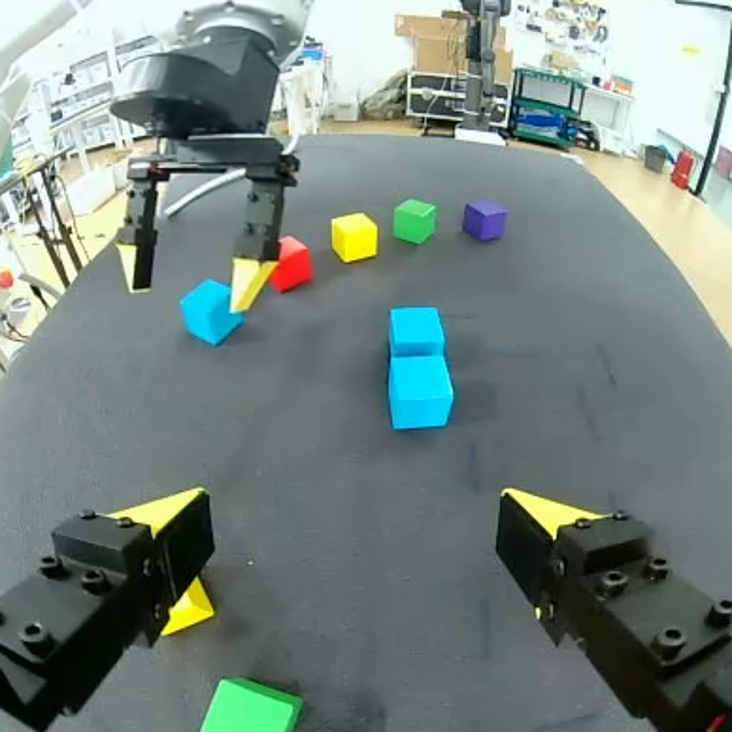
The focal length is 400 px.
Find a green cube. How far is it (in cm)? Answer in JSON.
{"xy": [414, 214], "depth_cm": 34.8}
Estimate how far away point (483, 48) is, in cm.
182.7
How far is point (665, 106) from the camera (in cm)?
311.1
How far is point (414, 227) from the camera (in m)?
0.35
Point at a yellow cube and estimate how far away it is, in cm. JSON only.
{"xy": [353, 232], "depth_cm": 32.4}
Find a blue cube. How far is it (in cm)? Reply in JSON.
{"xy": [421, 387], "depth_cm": 20.8}
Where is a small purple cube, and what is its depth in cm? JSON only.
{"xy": [483, 223], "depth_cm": 35.8}
